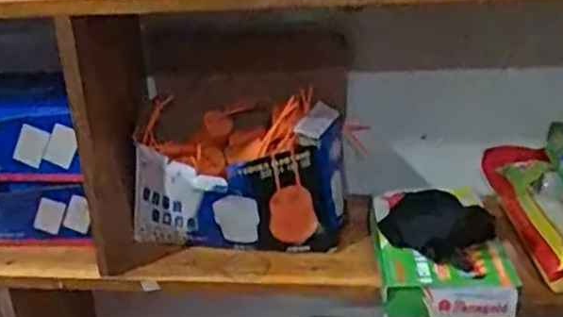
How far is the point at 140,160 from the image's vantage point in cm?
76.6

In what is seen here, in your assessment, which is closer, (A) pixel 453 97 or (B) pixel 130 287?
(B) pixel 130 287

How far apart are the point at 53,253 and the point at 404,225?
42.2cm

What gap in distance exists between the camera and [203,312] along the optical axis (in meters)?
1.026

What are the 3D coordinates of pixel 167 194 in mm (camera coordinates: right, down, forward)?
(-124, 39, 746)

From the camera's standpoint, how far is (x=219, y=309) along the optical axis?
3.356 feet

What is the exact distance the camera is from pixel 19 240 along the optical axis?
82.3 cm

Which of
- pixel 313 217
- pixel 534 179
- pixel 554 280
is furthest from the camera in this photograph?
pixel 534 179

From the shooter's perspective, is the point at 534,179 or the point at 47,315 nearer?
the point at 534,179

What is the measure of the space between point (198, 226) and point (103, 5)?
10.12 inches

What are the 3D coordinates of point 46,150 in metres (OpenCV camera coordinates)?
(-0.258, -0.009, 0.747)

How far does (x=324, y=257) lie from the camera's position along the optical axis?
29.43 inches

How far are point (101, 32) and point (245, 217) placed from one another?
24.8 centimetres

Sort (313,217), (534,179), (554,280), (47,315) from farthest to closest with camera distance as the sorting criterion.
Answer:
(47,315) > (534,179) > (313,217) > (554,280)

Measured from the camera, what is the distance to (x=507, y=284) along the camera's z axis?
0.632m

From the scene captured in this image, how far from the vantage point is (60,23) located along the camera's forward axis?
2.234 feet

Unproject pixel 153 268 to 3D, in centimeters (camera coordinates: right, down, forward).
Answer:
(-14.5, 12.4, 77.2)

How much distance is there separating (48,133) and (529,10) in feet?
1.803

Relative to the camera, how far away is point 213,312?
1.025m

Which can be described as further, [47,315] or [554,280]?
[47,315]

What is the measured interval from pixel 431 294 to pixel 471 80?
30.0 cm

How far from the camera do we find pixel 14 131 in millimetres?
751

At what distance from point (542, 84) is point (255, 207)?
0.376 meters
